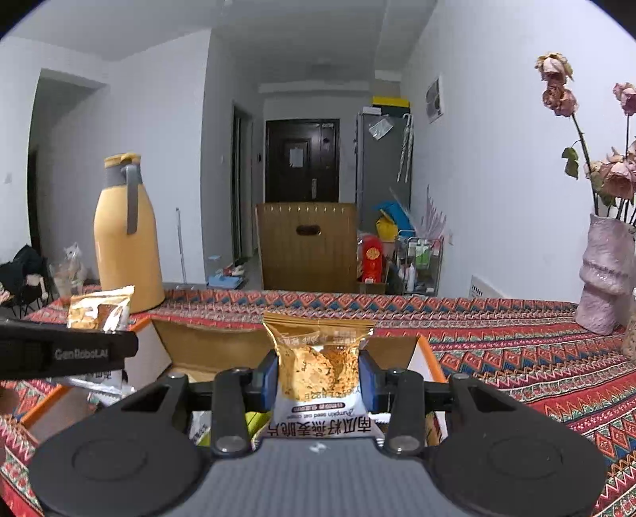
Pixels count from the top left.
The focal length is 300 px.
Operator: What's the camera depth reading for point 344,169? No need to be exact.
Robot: ~15 feet.
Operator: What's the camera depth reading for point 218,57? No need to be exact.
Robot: ~7 feet.
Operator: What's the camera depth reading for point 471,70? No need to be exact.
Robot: ~4 feet.
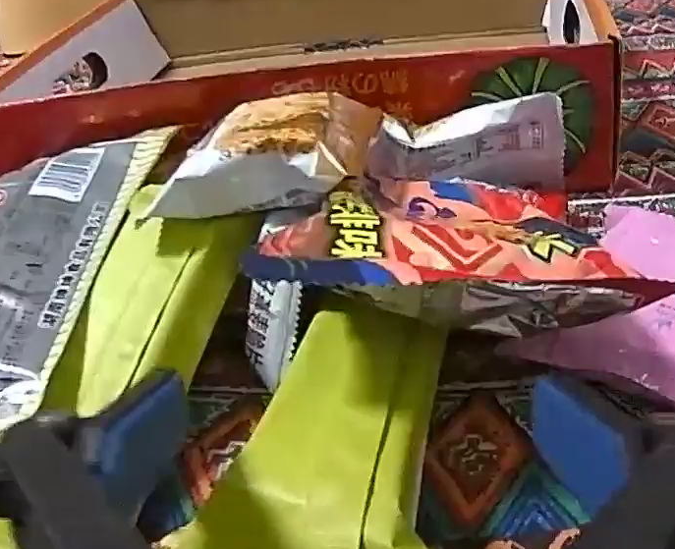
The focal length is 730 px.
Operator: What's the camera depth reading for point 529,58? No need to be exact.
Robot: ~1 foot.
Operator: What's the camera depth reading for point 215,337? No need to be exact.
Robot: ~1 foot.
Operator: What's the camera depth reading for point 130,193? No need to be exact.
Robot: ~1 foot.
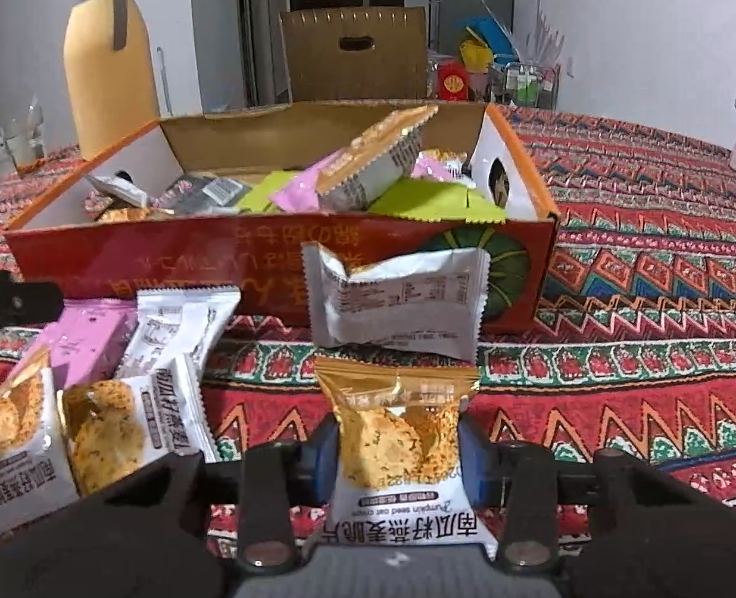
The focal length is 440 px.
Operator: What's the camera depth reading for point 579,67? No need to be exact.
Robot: ~5 feet.
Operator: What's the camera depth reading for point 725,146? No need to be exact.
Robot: ~2 feet.
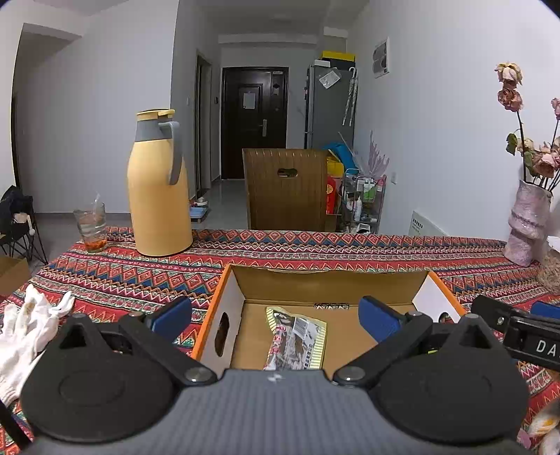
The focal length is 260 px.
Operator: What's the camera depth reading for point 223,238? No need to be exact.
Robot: ~2 feet.
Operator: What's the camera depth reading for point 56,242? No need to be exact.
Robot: ~7 feet.
